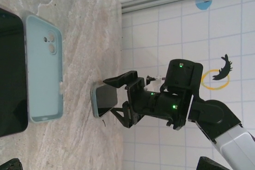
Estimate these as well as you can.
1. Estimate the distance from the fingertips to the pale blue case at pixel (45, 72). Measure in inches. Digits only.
8.9
